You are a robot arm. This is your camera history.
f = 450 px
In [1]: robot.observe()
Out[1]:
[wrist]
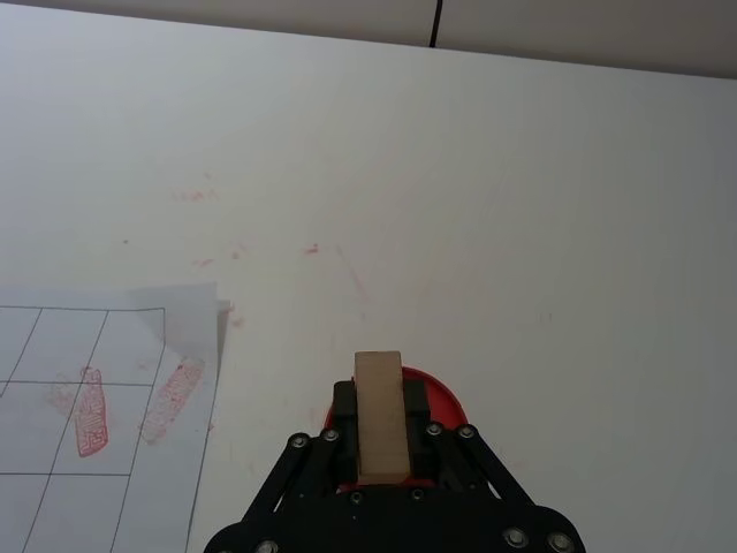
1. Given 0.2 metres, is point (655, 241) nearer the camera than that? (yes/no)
No.
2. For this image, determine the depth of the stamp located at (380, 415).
0.156 metres.
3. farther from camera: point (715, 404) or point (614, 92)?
Point (614, 92).
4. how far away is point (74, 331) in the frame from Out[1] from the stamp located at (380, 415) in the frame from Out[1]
0.167 metres.
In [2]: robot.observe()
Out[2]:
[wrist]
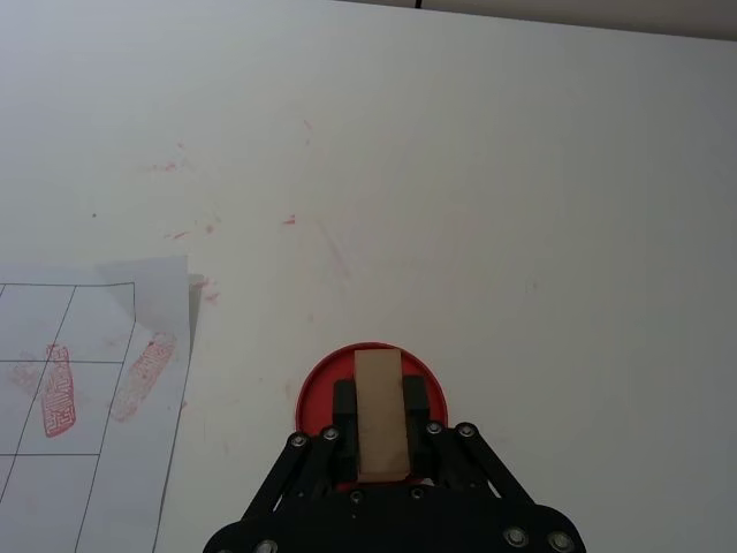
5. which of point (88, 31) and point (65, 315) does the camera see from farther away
Point (88, 31).
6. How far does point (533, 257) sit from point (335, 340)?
0.123 metres.
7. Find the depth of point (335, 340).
0.223 metres.
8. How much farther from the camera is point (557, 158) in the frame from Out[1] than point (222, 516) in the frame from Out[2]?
0.147 metres.
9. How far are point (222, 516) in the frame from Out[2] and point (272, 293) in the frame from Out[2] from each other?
0.103 metres.
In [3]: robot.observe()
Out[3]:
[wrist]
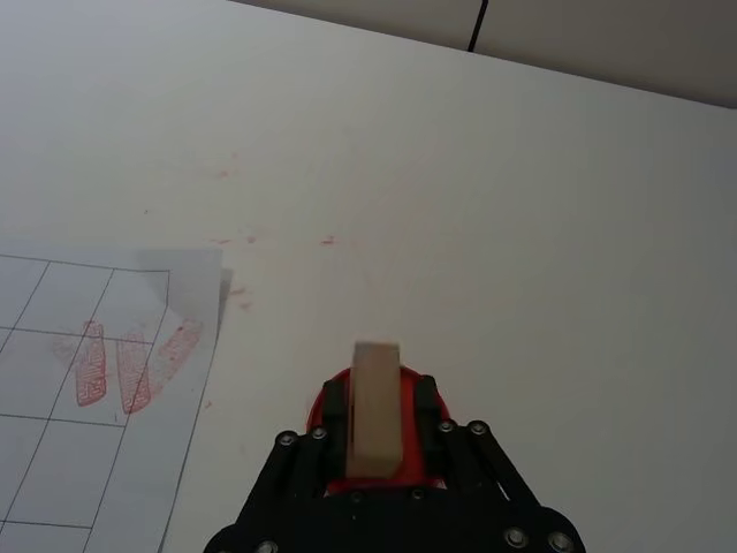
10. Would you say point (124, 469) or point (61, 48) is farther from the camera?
Point (61, 48).
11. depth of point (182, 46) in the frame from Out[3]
0.321 metres.
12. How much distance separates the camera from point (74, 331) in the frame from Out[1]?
0.223 metres.
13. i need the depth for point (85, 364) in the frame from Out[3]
0.207 metres.
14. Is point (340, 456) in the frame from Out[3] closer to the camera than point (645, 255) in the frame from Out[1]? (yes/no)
Yes.
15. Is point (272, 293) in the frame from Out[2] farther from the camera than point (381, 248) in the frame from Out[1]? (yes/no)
No.
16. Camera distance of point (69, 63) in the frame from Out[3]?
0.299 metres.
